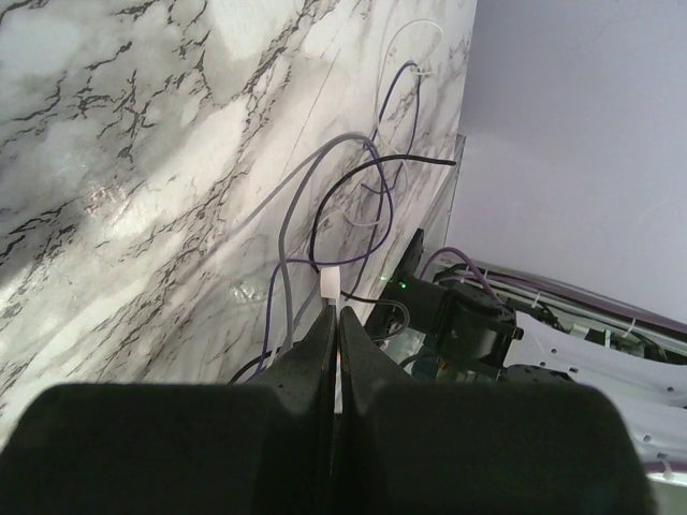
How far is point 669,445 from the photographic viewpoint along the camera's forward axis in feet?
1.12

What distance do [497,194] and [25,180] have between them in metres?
0.71

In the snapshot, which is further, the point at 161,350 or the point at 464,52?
the point at 464,52

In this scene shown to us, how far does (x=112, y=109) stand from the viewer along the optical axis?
0.12 m

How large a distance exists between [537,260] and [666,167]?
25.3 cm

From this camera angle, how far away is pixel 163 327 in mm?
170

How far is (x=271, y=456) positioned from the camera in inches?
1.47

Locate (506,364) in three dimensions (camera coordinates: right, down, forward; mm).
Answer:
(168, 108, 431)

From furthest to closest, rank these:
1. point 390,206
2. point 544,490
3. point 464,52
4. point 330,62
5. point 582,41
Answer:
1. point 582,41
2. point 464,52
3. point 390,206
4. point 330,62
5. point 544,490

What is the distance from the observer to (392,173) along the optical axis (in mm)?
380

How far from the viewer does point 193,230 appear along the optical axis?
0.17 metres

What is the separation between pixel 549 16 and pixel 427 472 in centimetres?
63.5

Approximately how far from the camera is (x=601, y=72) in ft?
1.75

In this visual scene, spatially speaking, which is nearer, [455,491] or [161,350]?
[455,491]

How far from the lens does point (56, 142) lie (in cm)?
11.0

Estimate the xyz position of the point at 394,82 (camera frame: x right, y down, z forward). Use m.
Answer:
(0.039, -0.133, 0.316)

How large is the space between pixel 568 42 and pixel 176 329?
586 millimetres

